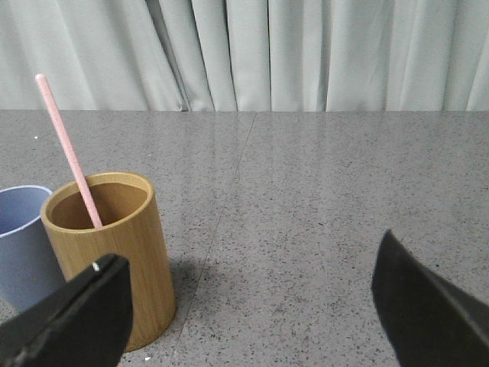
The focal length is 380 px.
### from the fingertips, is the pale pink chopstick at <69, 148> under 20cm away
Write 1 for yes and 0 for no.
0

